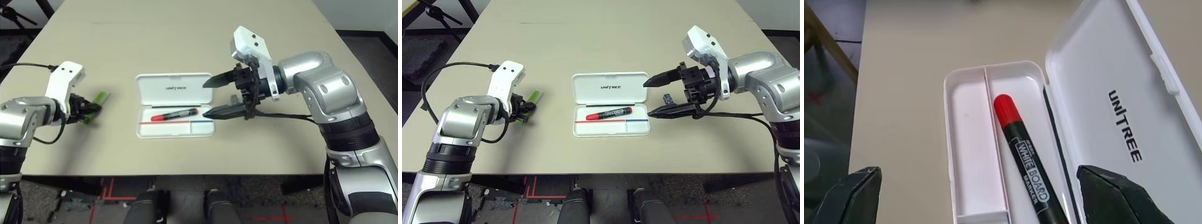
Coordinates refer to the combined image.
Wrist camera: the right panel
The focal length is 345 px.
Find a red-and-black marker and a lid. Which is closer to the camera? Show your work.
Red-and-black marker: at (1034, 167), depth ≈ 24.8 cm
Lid: at (1117, 97), depth ≈ 22.4 cm
Comparison: 22.4 < 24.8
Closer: lid
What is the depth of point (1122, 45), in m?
0.22
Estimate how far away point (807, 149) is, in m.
0.45
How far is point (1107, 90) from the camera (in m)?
0.23
